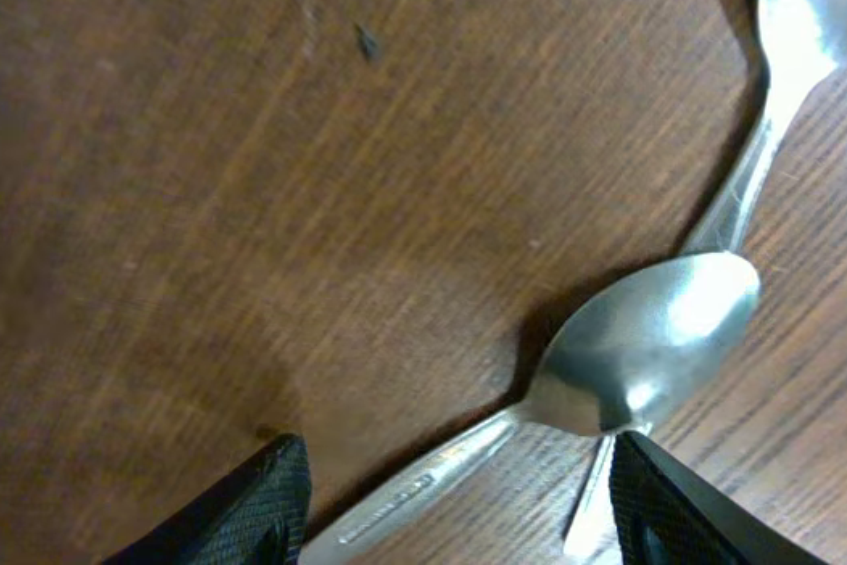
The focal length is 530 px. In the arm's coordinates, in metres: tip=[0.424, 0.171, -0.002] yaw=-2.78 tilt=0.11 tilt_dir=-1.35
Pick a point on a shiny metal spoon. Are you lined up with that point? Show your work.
Shiny metal spoon: pixel (822, 23)
Spot straight below the gripper: (457, 435)
Gap right in the picture ≈ 0.056 m
Gap up in the picture ≈ 0.074 m
Picture right, in the arm's axes = (cos(yaw), sin(yaw)) = (cos(-2.78), sin(-2.78)) = (-0.935, -0.354)
Picture up, in the arm's axes = (-sin(yaw), cos(yaw)) = (0.354, -0.935)
Move = gap right · picture right + gap up · picture up = 0.056 · (-0.935, -0.354) + 0.074 · (0.354, -0.935) = (-0.026, -0.089) m
Target = tip + move = (0.424, 0.171) + (-0.026, -0.089) = (0.398, 0.082) m
Distance to move = √((-0.026)² + (-0.089)²) = 0.093 m
Lined up (within 0.02 m)? 0.093 ≥ 0.02, so no
